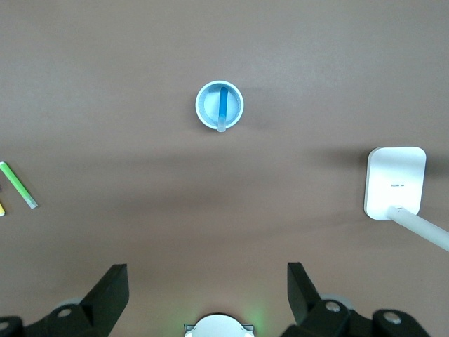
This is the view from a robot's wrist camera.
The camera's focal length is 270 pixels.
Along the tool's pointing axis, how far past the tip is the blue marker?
40.6 centimetres
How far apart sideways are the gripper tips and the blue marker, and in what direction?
0.9 centimetres to the right
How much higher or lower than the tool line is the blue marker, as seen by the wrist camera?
16.8 centimetres up
